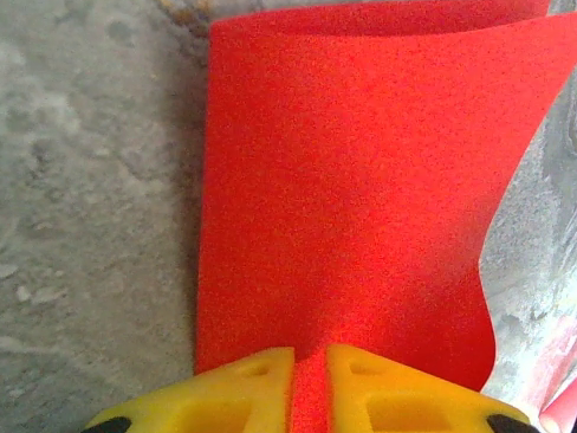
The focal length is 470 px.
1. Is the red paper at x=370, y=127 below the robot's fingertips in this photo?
no
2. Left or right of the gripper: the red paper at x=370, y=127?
right
